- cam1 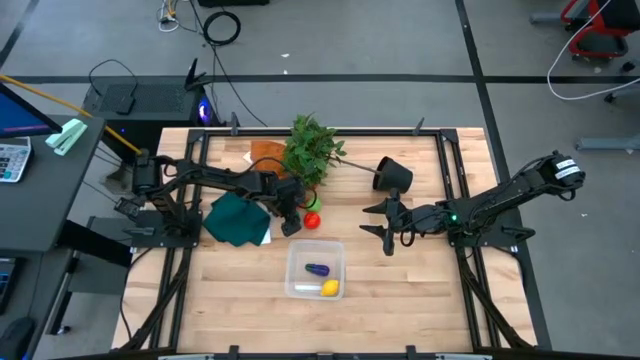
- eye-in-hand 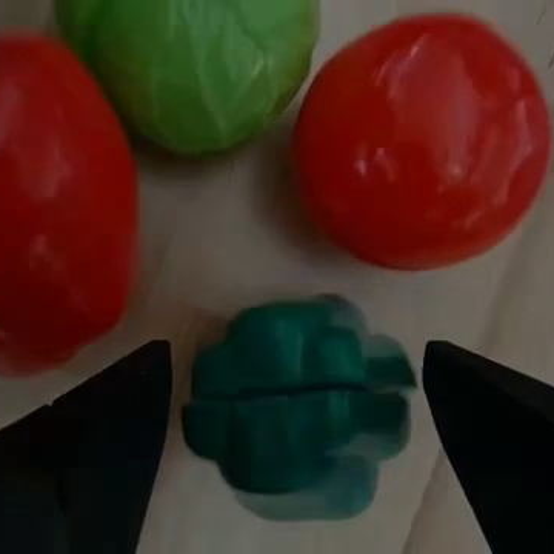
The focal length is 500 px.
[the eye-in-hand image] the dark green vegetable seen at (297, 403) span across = 0.044 meters
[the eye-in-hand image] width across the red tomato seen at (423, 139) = 0.053 meters
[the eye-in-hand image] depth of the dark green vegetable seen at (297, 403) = 0.091 meters
